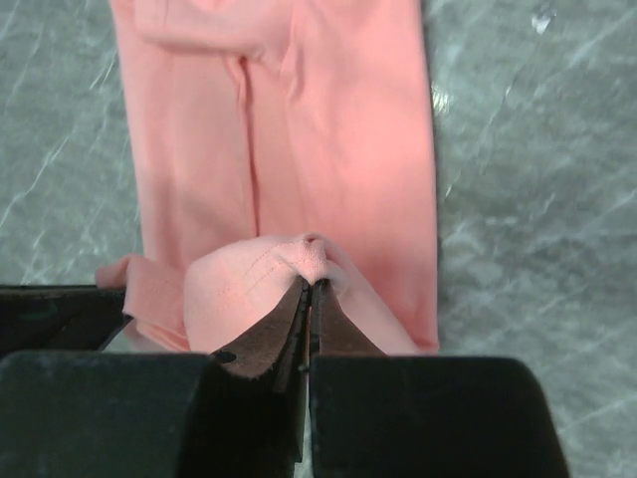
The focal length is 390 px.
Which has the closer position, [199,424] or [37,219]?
[199,424]

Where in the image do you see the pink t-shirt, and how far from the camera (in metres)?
[328, 129], 0.256 metres

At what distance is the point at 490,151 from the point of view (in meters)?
0.233

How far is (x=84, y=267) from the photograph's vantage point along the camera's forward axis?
0.364 metres

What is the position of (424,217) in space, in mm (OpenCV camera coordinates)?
(62, -12, 248)

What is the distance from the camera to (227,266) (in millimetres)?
180

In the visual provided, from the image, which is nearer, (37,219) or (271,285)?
(271,285)

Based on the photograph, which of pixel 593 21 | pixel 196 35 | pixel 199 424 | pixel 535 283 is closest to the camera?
pixel 199 424

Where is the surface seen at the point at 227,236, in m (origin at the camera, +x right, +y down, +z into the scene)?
(-0.075, 0.000, 0.297)

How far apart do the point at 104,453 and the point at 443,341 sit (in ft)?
0.860

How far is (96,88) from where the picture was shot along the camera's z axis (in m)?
0.317

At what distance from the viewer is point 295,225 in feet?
0.914

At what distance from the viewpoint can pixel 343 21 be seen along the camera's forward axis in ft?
0.778

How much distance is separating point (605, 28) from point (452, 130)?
0.090 metres

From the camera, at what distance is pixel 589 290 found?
0.231 m

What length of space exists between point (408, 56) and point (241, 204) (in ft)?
0.496

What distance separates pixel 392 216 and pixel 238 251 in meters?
0.114

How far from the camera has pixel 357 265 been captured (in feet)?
0.876
